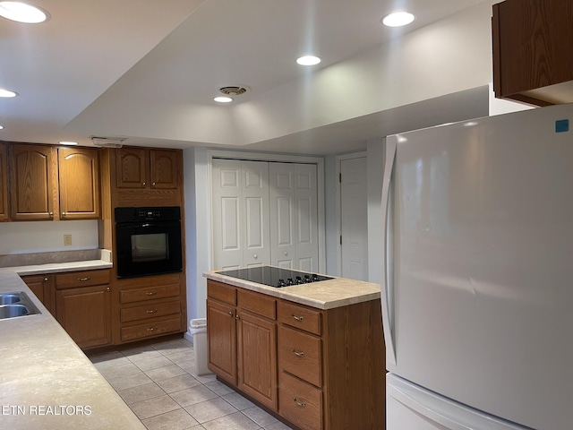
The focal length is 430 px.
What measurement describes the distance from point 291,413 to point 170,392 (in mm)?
1187

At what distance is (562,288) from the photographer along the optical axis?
109 cm

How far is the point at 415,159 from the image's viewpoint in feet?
4.72

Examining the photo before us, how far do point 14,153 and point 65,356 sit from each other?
10.7 feet

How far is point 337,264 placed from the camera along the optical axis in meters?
5.25

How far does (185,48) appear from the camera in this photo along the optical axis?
2.48m

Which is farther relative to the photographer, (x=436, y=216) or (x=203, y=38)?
(x=203, y=38)

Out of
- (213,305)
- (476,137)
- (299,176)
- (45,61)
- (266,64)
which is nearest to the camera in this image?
(476,137)

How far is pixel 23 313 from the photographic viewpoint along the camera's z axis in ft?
8.07

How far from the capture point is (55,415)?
1.16 meters

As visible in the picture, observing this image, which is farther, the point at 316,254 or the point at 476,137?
the point at 316,254

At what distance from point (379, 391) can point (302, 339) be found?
565 mm

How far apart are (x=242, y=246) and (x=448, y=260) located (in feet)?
11.6

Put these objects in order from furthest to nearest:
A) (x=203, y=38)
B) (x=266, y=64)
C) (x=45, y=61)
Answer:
(x=266, y=64) → (x=203, y=38) → (x=45, y=61)

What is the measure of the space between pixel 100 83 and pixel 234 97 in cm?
164

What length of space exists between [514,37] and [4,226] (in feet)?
15.3

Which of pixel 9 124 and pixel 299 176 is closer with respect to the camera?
pixel 9 124

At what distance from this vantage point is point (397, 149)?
4.93ft

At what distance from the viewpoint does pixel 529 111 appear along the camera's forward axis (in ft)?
3.78

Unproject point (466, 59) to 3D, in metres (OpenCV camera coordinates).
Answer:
(0.89, -0.77, 2.14)

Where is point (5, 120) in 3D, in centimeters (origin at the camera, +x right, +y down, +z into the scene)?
(-198, -67, 305)

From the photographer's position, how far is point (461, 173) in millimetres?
1300

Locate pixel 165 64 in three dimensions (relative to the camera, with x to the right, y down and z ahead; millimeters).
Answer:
(-769, -956, 2738)
